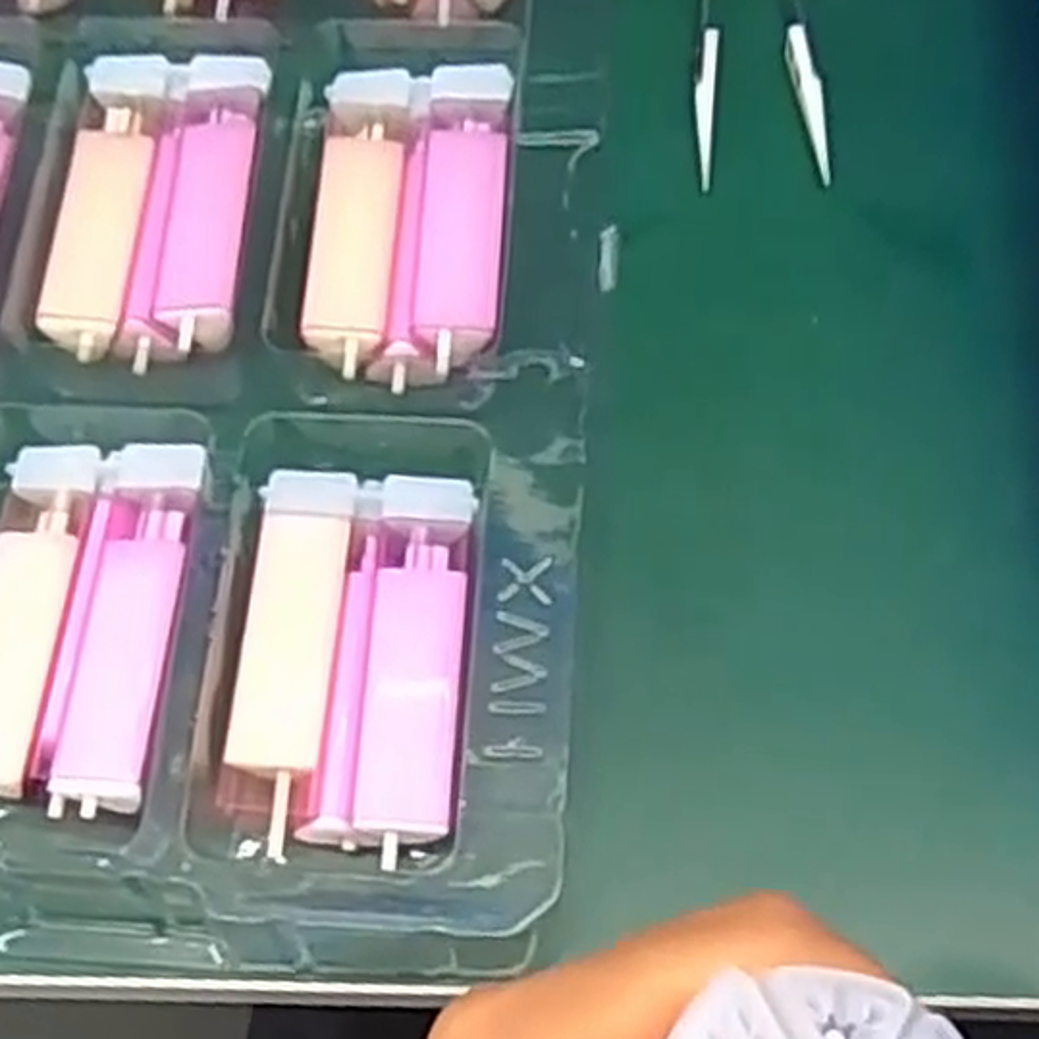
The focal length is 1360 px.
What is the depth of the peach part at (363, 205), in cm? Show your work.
Endpoints: (382, 69), (346, 380)
True size ~ 6.6 cm
Size in the image = sqrt((382 - 346)**2 + (380 - 69)**2) = 313 px
Distance from the camera = focal length * true size / size in the image = 1360 * 6.6 / 313 = 28.7 cm
